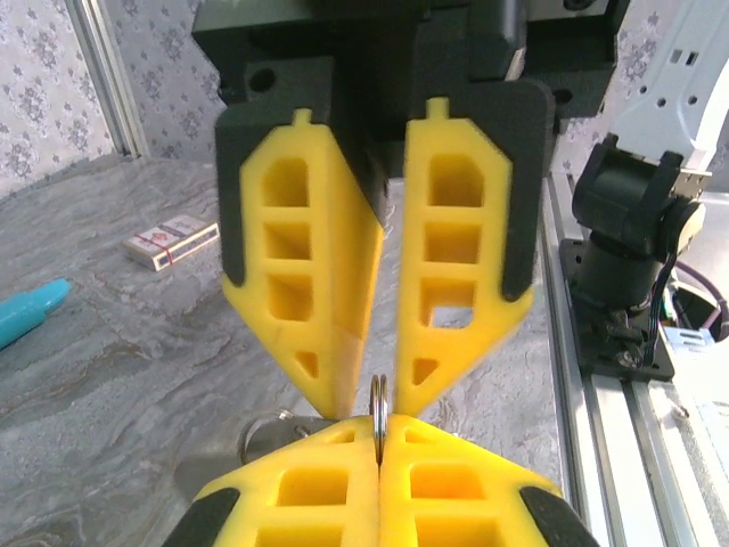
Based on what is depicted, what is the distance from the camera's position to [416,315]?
8.8 centimetres

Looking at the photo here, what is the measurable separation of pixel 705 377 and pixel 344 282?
1.236 ft

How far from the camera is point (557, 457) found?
0.29 m

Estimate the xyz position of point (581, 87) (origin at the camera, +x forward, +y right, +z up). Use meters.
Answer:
(0.107, 0.051, 0.045)

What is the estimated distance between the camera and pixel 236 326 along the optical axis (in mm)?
401

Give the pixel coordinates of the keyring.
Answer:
[379,401]

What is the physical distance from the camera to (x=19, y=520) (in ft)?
0.87

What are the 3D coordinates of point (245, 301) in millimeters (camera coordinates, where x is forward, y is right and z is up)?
(97, -27, -6)

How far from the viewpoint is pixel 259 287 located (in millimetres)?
96

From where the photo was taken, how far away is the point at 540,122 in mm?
80

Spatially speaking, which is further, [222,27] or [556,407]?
[556,407]

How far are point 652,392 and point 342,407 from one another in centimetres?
33.1

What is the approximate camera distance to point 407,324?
0.09m

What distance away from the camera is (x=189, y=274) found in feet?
1.54

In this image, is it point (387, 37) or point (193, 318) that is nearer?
point (387, 37)

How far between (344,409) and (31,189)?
2.419 feet

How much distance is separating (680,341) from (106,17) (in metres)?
0.90

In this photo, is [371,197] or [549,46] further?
[371,197]
